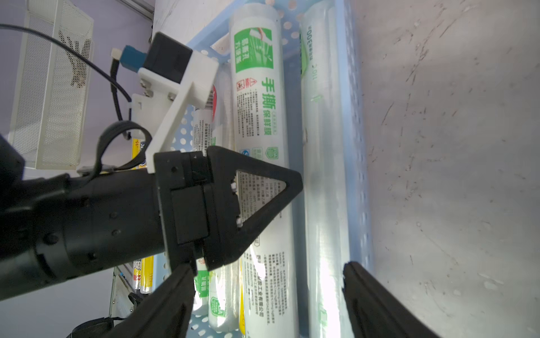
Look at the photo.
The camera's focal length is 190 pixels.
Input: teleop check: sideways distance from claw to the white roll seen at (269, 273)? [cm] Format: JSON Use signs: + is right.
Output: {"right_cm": 0.1}
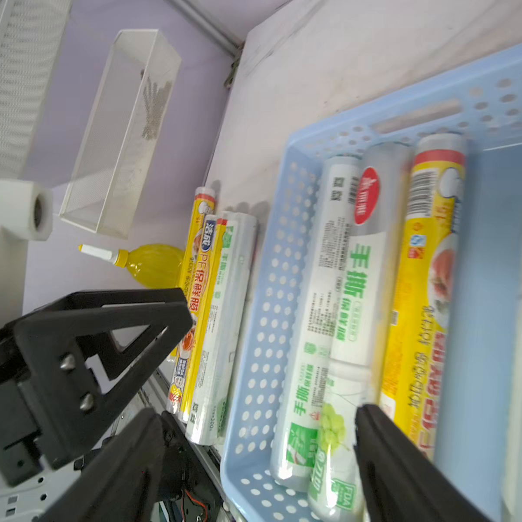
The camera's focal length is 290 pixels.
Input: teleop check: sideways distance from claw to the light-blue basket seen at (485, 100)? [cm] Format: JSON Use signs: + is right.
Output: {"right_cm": 16.0}
